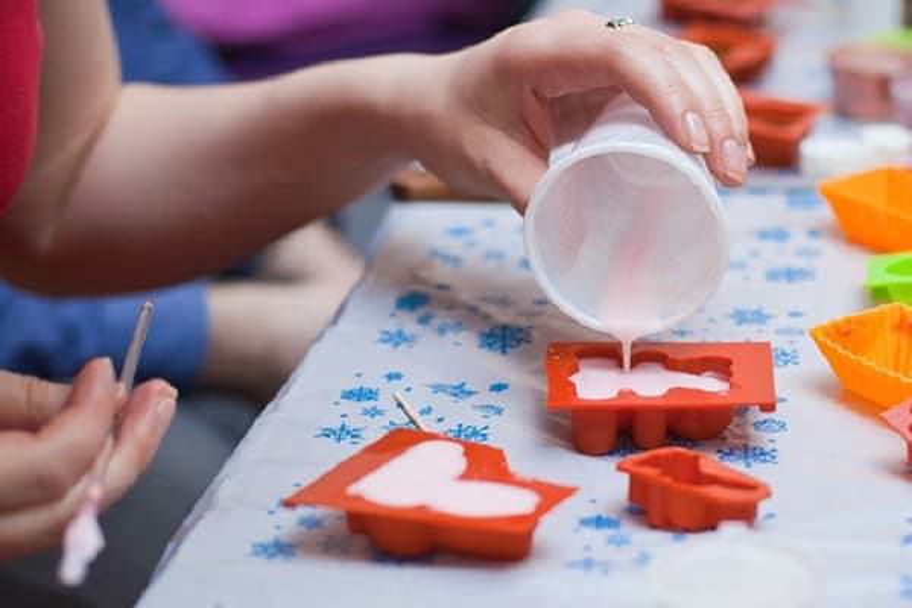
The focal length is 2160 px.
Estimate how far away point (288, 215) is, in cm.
94.3
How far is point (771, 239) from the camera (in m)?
0.92
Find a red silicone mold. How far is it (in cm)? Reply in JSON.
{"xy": [424, 520], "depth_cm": 64.0}
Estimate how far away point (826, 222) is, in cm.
93.0
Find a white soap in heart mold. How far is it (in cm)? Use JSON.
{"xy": [441, 485], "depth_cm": 66.3}
